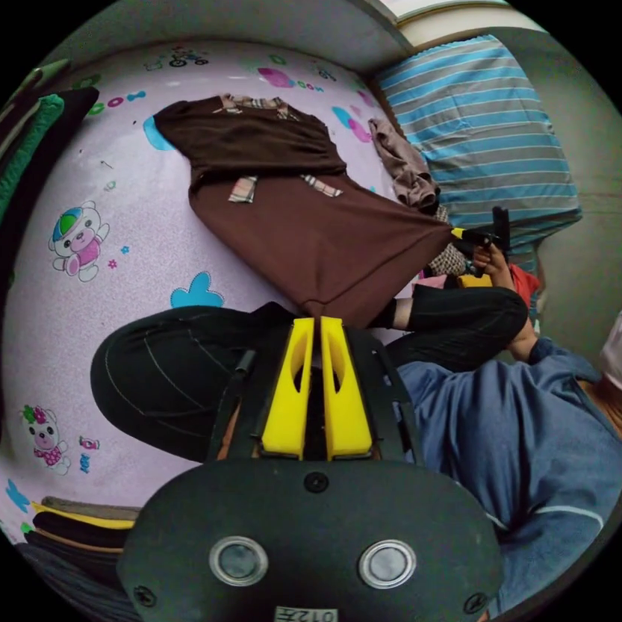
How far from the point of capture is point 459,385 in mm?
313

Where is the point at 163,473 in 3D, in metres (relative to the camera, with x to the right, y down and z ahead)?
(-0.283, 0.306, 0.265)

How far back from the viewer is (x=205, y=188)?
1.180ft

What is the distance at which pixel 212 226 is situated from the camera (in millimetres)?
350

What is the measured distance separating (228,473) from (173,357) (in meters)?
0.175

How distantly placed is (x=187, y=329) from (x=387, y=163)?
1.045 metres

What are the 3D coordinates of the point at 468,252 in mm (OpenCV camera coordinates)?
(871, -337, 953)

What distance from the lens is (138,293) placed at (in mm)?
290

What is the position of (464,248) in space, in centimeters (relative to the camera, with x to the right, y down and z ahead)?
(84.4, -35.5, 95.2)

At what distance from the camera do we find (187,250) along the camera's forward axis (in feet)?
1.137

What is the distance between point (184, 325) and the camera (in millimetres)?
203

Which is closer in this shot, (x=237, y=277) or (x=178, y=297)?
(x=178, y=297)

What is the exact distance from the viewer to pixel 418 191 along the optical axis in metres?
0.850

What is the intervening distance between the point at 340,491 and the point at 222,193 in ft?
1.581

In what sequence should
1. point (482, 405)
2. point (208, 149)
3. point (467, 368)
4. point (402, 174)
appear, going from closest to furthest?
point (482, 405) < point (208, 149) < point (467, 368) < point (402, 174)

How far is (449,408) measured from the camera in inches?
11.39

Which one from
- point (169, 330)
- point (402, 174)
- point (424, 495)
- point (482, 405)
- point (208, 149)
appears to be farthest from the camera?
point (402, 174)

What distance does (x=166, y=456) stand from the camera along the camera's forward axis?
0.909ft

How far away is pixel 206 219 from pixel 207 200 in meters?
0.050

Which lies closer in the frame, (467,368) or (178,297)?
(178,297)

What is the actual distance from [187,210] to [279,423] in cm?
42.9

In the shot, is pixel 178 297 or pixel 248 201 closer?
pixel 178 297

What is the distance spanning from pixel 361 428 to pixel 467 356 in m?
0.507
